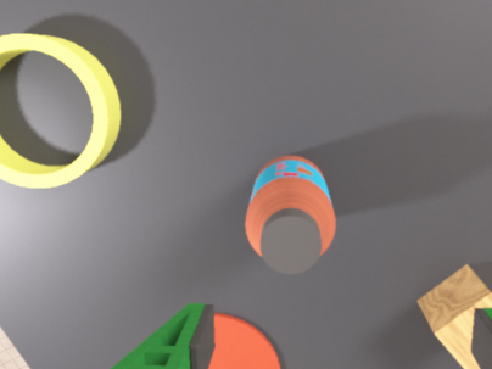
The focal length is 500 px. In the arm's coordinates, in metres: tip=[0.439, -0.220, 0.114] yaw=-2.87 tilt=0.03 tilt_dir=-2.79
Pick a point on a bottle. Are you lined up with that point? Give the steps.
Bottle: at (290, 214)
Going straight down, the gripper lands at: (309, 160)
Offset right in the image ≈ -0.013 m
Offset up in the image ≈ -0.006 m
Image right, in the arm's axes = (cos(yaw), sin(yaw)) = (cos(-2.87), sin(-2.87)) = (-0.963, -0.268)
Image up, in the arm's axes = (-sin(yaw), cos(yaw)) = (0.268, -0.963)
Move = offset right * image right + offset up * image up = -0.013 * (-0.963, -0.268) + (-0.006) * (0.268, -0.963) = (0.011, 0.009) m
Target = tip + move = (0.439, -0.220) + (0.011, 0.009) = (0.450, -0.211) m
Length of the move = sqrt(0.011^2 + 0.009^2) = 0.014 m
Lined up (within 0.02 m)? 0.014 < 0.02, so yes
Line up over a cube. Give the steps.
Cube: at (457, 313)
Going straight down, the gripper lands at: (309, 160)
Offset right in the image ≈ 0.092 m
Offset up in the image ≈ -0.090 m
Image right, in the arm's axes = (cos(yaw), sin(yaw)) = (cos(-2.87), sin(-2.87)) = (-0.963, -0.268)
Image up, in the arm's axes = (-sin(yaw), cos(yaw)) = (0.268, -0.963)
Move = offset right * image right + offset up * image up = 0.092 * (-0.963, -0.268) + (-0.090) * (0.268, -0.963) = (-0.113, 0.062) m
Target = tip + move = (0.439, -0.220) + (-0.113, 0.062) = (0.326, -0.158) m
Length of the move = sqrt((-0.113)^2 + 0.062^2) = 0.129 m
Lined up already (within 0.02 m)? 0.129 >= 0.02, so no
